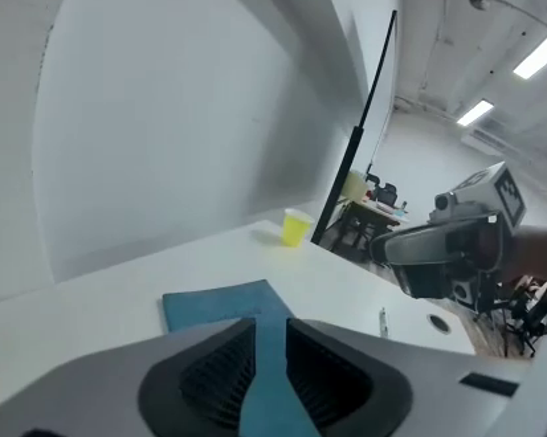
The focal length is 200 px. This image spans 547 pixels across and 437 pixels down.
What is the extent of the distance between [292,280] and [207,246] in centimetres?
16.9

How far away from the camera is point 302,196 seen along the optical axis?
56.32 inches

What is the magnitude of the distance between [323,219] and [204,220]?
457 millimetres

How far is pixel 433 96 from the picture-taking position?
3.222 meters

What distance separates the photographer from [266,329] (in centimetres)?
22.1

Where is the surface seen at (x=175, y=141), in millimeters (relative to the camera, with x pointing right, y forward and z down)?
(-232, 430, -186)

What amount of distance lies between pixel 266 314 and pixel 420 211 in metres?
5.564

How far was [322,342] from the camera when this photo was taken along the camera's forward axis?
0.082 meters

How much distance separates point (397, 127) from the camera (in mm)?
4438

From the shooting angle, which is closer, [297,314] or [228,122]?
[297,314]

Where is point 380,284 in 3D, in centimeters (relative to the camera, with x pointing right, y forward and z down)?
(26.0, 43.5, 15.7)

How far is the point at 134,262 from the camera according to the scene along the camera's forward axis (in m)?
0.255

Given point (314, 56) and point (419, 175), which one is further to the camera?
point (419, 175)

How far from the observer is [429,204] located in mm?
4253

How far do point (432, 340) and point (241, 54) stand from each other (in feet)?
2.621

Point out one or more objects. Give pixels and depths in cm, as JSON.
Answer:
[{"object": "pen", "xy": [383, 322], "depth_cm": 30.2}, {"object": "teal notebook", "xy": [217, 305], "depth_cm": 23.1}]

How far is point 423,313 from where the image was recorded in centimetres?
35.6

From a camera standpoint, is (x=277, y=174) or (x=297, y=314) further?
(x=277, y=174)
